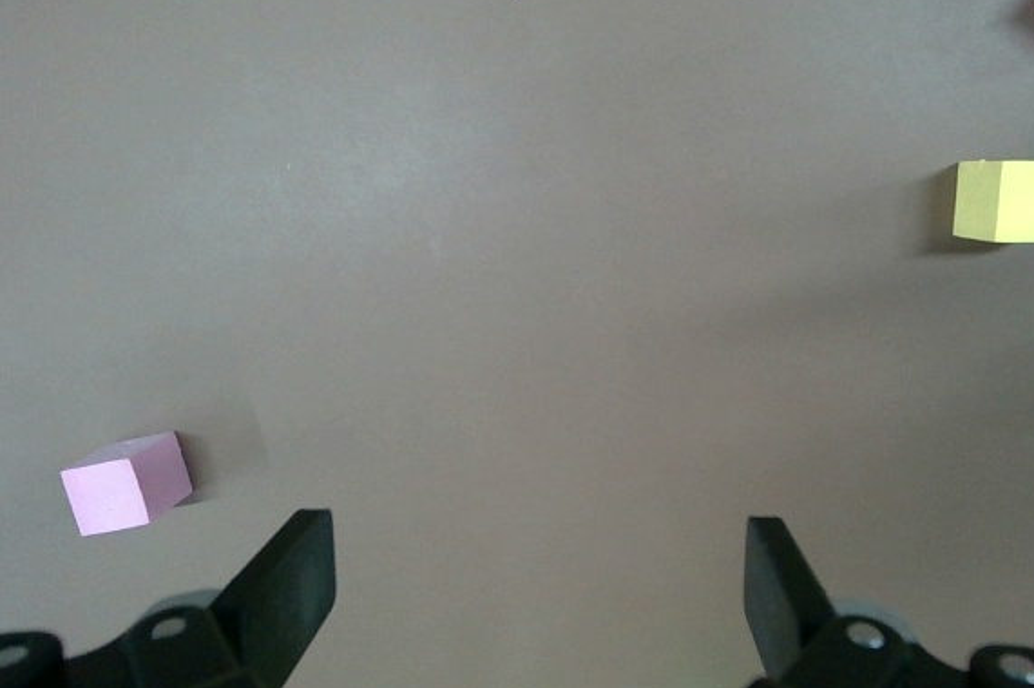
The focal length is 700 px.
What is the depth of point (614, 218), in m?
0.584
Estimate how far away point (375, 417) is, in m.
0.622
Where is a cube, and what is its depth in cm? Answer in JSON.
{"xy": [131, 482], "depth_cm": 59.0}
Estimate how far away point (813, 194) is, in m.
0.574
